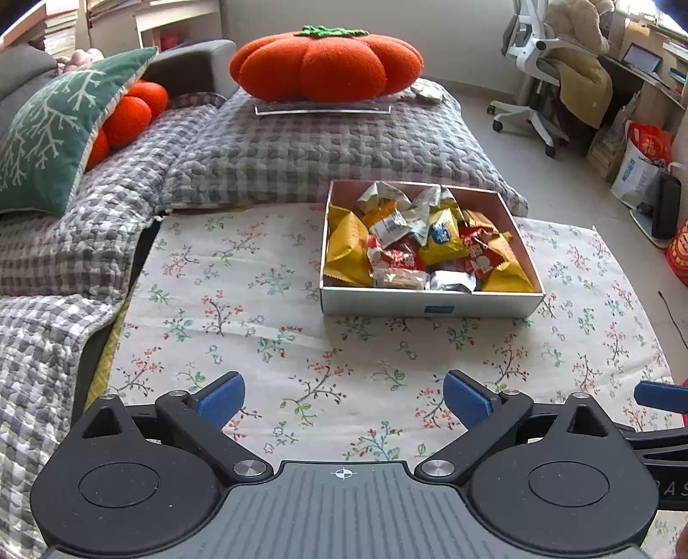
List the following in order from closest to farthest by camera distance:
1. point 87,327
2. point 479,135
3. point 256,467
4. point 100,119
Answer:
point 256,467
point 87,327
point 100,119
point 479,135

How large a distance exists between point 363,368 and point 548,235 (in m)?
0.387

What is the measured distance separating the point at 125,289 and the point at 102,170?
0.927 ft

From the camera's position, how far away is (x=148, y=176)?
431mm

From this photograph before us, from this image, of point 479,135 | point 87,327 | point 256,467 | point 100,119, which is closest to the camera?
point 256,467

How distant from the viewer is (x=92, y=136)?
1.206 feet

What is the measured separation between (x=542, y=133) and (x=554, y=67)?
1.366 feet

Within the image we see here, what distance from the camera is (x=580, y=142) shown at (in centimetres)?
140.3

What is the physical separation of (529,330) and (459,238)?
0.459 ft

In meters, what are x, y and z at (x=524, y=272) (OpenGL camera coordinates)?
(0.221, 0.030, -0.350)

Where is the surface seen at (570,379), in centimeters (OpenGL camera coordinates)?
(26.4, -9.7, -29.8)

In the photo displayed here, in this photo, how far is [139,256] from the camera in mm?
373

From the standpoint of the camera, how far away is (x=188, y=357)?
309mm

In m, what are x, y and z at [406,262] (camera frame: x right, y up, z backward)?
(0.067, 0.037, -0.338)

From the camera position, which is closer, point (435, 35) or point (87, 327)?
point (87, 327)

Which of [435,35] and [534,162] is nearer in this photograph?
[534,162]

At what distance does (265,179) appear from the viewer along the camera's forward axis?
17.15 inches

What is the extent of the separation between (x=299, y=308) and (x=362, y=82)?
1.199ft

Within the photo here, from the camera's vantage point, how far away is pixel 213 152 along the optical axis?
0.429 meters

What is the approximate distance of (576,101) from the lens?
3.555ft

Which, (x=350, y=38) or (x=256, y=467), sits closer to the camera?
(x=256, y=467)

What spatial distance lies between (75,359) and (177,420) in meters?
0.286

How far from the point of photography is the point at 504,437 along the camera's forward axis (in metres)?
0.071
